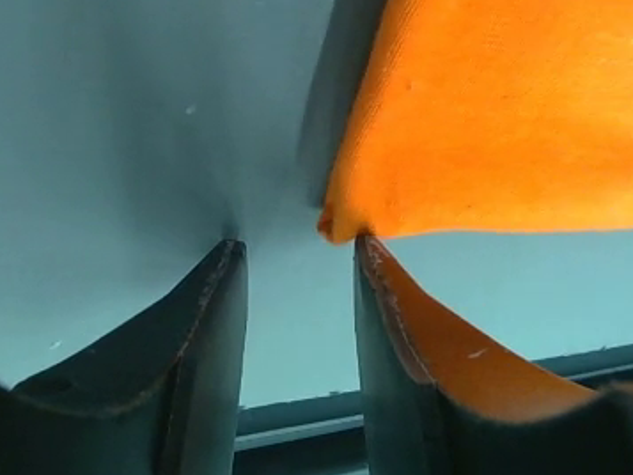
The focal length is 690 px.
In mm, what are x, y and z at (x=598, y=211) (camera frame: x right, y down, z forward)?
(71, -7, 177)

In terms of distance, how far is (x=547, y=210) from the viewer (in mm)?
168

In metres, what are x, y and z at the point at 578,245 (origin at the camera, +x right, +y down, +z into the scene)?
(0.076, 0.002, 0.205)

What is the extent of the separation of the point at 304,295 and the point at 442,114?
0.057m

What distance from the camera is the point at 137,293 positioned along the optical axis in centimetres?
14.6

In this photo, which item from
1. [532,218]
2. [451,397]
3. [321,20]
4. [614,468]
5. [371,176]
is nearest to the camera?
[614,468]

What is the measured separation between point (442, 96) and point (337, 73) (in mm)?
21

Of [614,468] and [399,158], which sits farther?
[399,158]

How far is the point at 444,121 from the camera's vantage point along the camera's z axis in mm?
136

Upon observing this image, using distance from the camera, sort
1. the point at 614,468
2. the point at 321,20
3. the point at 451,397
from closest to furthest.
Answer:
the point at 614,468 < the point at 451,397 < the point at 321,20

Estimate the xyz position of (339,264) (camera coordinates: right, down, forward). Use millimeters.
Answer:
(5, 6, 167)

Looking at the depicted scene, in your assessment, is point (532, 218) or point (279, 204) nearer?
point (279, 204)

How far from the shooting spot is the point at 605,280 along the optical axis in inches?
8.87

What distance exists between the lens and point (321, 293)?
0.171 metres

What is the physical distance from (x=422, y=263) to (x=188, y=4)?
3.78 inches

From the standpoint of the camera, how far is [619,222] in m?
0.185

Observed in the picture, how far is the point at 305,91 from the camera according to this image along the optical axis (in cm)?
12.9

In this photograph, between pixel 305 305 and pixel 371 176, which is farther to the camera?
pixel 305 305

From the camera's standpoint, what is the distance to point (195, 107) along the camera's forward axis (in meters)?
0.122

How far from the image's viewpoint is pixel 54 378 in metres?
0.076

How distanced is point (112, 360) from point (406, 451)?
0.035 m

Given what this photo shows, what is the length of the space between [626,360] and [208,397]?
0.233m

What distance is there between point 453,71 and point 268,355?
88 millimetres
